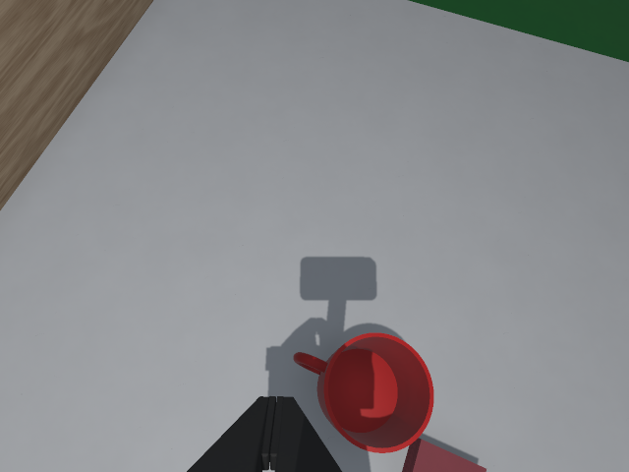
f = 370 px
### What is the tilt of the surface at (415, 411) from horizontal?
90°

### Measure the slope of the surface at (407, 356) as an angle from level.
89°

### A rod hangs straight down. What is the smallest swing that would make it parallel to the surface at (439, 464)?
90°

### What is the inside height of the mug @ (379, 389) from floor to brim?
101 millimetres

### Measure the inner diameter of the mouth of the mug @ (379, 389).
90 millimetres

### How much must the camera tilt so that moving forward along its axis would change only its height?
22°

